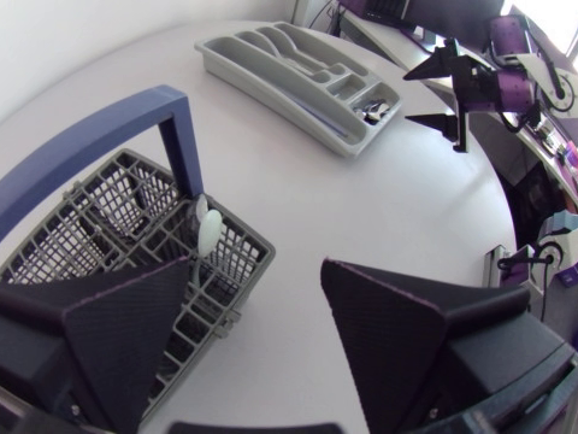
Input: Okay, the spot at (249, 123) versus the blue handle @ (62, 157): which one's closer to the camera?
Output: blue handle @ (62, 157)
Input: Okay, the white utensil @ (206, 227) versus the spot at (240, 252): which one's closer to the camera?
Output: white utensil @ (206, 227)
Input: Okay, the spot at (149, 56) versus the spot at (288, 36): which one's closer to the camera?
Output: spot at (149, 56)
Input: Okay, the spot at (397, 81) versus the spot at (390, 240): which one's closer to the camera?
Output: spot at (390, 240)
